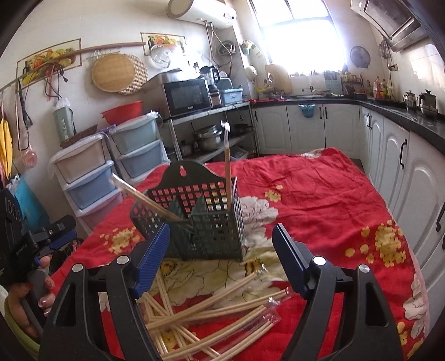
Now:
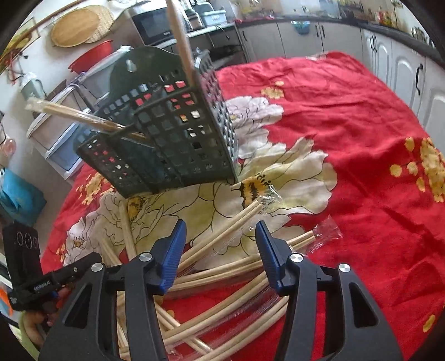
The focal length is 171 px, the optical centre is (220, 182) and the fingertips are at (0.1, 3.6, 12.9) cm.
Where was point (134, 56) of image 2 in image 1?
[186, 164]
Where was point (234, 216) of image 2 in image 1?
[240, 280]
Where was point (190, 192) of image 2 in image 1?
[212, 264]
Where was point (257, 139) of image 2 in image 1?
[257, 234]
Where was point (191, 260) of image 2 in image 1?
[211, 303]
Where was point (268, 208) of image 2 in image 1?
[260, 277]
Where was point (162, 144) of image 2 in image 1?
[202, 235]
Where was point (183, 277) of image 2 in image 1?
[205, 311]
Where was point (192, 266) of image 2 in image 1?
[212, 306]
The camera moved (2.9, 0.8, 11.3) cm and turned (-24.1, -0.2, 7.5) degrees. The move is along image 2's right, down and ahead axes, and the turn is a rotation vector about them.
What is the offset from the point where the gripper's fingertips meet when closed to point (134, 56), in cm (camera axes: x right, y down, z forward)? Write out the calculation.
Same point in image 1: (186, 164)
Lens distortion: too large to triangulate
Depth by eye ≈ 13.2 cm
Right of the camera ≈ -9.5 cm
Down from the camera ≈ -14.0 cm
Offset = (right, down, depth) − fingertips = (-9.5, -14.0, 13.2) − (0.1, 3.6, 12.9) = (-9.6, -17.6, 0.3) cm
Between the fingers? no
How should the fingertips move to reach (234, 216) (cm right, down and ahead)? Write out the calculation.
Same point in image 1: (240, 280)
Lens distortion: too large to triangulate
Depth by eye ≈ 14.6 cm
Right of the camera = (x − centre x) × depth / focal length = (234 − 220) × 14.6 / 171 = 1.2 cm
Down from the camera = (y − centre y) × depth / focal length = (216 − 182) × 14.6 / 171 = 2.9 cm
Offset = (right, down, depth) − fingertips = (1.2, 2.9, 14.6) − (0.1, 3.6, 12.9) = (1.1, -0.7, 1.7) cm
Between the fingers? no
